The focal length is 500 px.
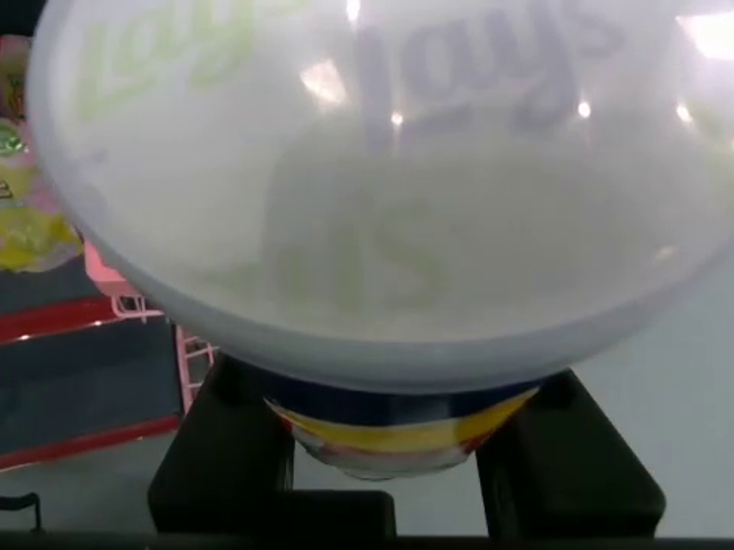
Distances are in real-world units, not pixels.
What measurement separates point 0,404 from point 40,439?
4.21 inches

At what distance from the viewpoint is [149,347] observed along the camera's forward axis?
988 millimetres

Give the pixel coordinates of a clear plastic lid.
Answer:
(413, 182)

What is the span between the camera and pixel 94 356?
963 millimetres

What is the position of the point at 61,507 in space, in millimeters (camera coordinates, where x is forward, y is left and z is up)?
(934, 597, -456)

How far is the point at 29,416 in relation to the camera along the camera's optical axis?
0.90 metres

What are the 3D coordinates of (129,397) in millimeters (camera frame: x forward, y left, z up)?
(941, 464, -240)

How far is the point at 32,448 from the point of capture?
879 millimetres

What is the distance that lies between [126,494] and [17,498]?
7.55 inches

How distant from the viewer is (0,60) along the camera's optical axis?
569 millimetres

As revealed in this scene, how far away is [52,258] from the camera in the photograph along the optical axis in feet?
2.03

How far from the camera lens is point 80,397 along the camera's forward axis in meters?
0.93

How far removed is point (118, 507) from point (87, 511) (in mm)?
57

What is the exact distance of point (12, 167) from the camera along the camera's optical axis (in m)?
0.51
